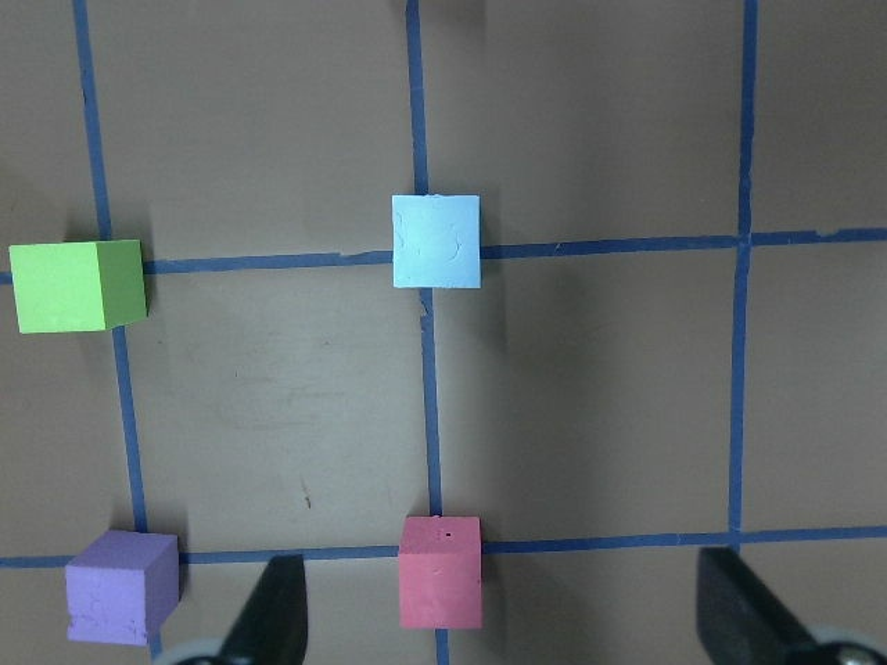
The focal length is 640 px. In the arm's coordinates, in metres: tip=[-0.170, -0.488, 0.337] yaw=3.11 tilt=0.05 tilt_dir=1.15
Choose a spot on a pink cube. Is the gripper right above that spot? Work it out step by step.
Pink cube: pixel (438, 560)
Spot straight below the gripper: (471, 343)
Error right in the picture ≈ -0.025 m
Error up in the picture ≈ -0.156 m
Picture right, in the arm's axes = (cos(yaw), sin(yaw)) = (cos(3.11), sin(3.11)) = (-1.000, 0.032)
Picture up, in the arm's axes = (-sin(yaw), cos(yaw)) = (-0.032, -1.000)
Move = error right × picture right + error up × picture up = -0.025 × (-1.000, 0.032) + (-0.156) × (-0.032, -1.000) = (0.030, 0.155) m
New position = tip + move = (-0.170, -0.488) + (0.030, 0.155) = (-0.140, -0.333) m
Distance to move = √(0.030² + 0.155²) = 0.158 m
Lined up (within 0.02 m)? 0.158 ≥ 0.02, so no
